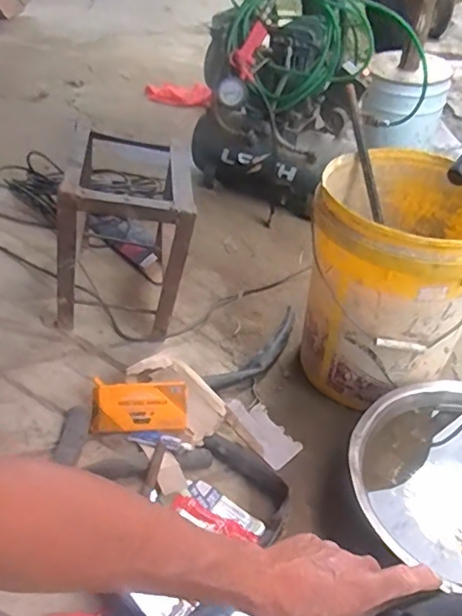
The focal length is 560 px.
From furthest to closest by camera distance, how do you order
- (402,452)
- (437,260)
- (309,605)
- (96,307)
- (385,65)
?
1. (385,65)
2. (96,307)
3. (402,452)
4. (437,260)
5. (309,605)

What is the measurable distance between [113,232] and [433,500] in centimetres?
87.4

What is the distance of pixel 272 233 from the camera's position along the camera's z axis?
58.77 inches

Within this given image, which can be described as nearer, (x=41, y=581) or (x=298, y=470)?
(x=41, y=581)

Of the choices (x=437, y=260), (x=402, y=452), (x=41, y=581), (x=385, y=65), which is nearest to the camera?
(x=41, y=581)

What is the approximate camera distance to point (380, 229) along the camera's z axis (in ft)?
2.639

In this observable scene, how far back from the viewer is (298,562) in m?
0.437

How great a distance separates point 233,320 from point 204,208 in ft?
1.586

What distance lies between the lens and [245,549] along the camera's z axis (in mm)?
418

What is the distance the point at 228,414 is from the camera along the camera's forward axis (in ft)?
3.099

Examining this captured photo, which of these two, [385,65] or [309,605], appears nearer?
[309,605]

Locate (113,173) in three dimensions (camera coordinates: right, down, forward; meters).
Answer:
(-0.330, -0.373, 1.627)

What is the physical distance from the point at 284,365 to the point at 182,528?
69.8 centimetres

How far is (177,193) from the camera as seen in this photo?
95.3 centimetres

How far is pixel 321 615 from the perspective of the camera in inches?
16.36

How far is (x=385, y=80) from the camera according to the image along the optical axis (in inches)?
78.10

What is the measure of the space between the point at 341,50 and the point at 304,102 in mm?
139

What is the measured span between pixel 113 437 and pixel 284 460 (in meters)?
0.278

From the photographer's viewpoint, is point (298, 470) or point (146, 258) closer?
point (298, 470)

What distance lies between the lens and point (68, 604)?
2.168ft

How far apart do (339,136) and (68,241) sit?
2.662ft

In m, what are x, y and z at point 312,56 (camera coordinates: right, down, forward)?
(0.190, -0.583, 1.375)

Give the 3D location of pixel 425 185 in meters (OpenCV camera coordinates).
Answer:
(0.351, -0.217, 1.035)
